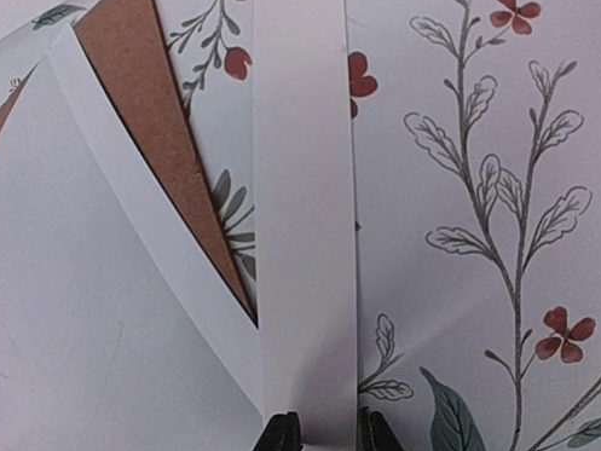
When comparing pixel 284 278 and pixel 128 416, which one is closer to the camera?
pixel 284 278

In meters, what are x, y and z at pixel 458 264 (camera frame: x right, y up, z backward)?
(0.035, -0.009, -0.086)

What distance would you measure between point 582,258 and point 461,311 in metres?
0.030

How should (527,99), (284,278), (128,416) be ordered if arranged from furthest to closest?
(128,416), (284,278), (527,99)

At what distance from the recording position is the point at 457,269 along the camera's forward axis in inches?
3.39

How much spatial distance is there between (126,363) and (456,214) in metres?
0.109

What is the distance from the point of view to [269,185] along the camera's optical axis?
0.102 m

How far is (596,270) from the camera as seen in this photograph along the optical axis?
0.243ft

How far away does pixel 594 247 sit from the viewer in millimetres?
74

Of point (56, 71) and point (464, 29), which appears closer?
point (464, 29)

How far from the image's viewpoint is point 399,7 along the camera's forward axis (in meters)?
0.089

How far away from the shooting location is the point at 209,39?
0.109 metres

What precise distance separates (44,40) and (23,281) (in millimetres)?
102

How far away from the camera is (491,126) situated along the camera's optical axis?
8.2 centimetres

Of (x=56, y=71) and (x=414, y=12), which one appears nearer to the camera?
(x=414, y=12)

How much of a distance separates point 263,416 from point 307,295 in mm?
37

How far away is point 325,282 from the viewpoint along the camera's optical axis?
0.097 meters

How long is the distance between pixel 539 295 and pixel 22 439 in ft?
0.754

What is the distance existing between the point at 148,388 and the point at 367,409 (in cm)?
7.0

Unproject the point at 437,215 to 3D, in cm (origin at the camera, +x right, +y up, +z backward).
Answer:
(3.0, 0.2, -8.7)

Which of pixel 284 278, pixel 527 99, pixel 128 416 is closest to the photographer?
pixel 527 99

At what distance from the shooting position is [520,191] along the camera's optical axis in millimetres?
80

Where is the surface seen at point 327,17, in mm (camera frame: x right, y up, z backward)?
(6, 53, -96)
